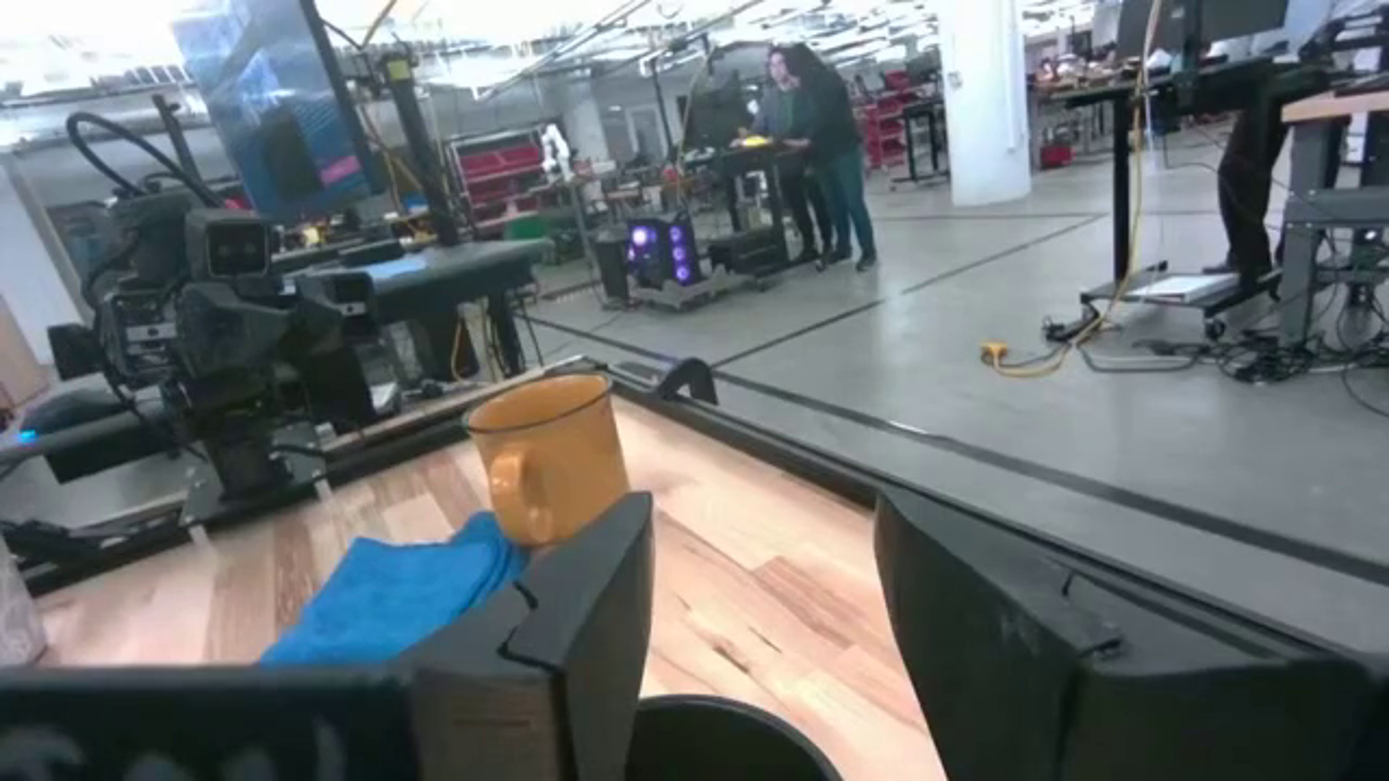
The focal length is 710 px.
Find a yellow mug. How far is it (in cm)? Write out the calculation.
Location: (543, 430)
Endpoints: (489, 479), (617, 438)
Size in pixels = √((617 − 489)² + (479 − 438)²) = 134 px
Real size ≈ 9.6 cm
Distance from the camera = focal length × real size / size in pixels = 710 × 9.6 / 134 = 50.9 cm
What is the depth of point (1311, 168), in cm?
243.4
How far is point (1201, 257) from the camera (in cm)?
353.9
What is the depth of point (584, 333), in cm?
495.4
